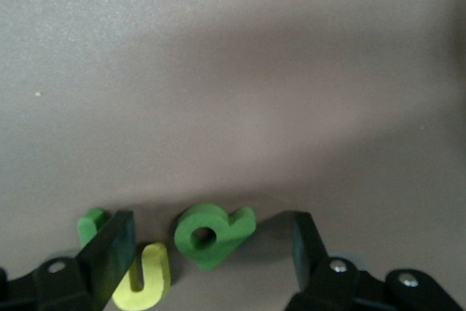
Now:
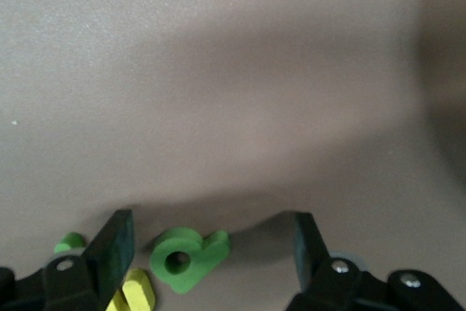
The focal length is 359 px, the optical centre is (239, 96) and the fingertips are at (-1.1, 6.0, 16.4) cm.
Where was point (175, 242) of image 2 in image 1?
[200, 217]
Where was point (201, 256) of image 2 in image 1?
[226, 233]
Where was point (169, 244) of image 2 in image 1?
[194, 220]
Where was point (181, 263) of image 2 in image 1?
[206, 240]
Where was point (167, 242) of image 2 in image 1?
[193, 217]
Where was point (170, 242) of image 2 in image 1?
[196, 218]
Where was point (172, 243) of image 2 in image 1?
[197, 219]
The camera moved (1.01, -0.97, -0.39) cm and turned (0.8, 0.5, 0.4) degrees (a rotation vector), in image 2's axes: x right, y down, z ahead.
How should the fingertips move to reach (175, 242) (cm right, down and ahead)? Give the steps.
Same point in image 1: (200, 217)
Lens distortion: small
Corrected for the turn = (200, 217) rotated by (-0.8, -0.5, -0.4) degrees = (197, 223)
Shift in x = 197 - 175 = 22 px
Pixels from centre = 197 - 239 = -42 px
Depth = (focal length × move right - pixels from centre × move ahead) / shift = (359 × 1.01 - (-42) × (-0.39)) / 22 = (362.59 - 16.38) / 22 = 346.21 / 22 = 15.7 cm
Right of the camera = (x - centre x) × depth / focal length = (175 - 239) × 15.7 / 359 = -2.8 cm
Down from the camera = (y - centre y) × depth / focal length = (242 - 96) × 15.7 / 359 = 6.4 cm
Offset = (right, down, depth) - fingertips = (-2.8, 6.4, 15.7) - (-1.1, 6.0, 16.4) = (-1.7, 0.4, -0.7) cm
Between the fingers? yes
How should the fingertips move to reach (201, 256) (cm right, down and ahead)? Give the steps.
Same point in image 1: (226, 233)
Lens distortion: small
Corrected for the turn = (226, 233) rotated by (-0.8, -0.5, -0.4) degrees = (224, 239)
Shift in x = 224 - 201 = 23 px
Pixels from centre = 224 - 239 = -15 px
Depth = (focal length × move right - pixels from centre × move ahead) / shift = (359 × 1.01 - (-15) × (-0.39)) / 23 = (362.59 - 5.85) / 23 = 356.74 / 23 = 15.5 cm
Right of the camera = (x - centre x) × depth / focal length = (201 - 239) × 15.5 / 359 = -1.6 cm
Down from the camera = (y - centre y) × depth / focal length = (256 - 96) × 15.5 / 359 = 6.9 cm
Offset = (right, down, depth) - fingertips = (-1.6, 6.9, 15.5) - (-1.1, 6.0, 16.4) = (-0.5, 0.9, -0.9) cm
Between the fingers? yes
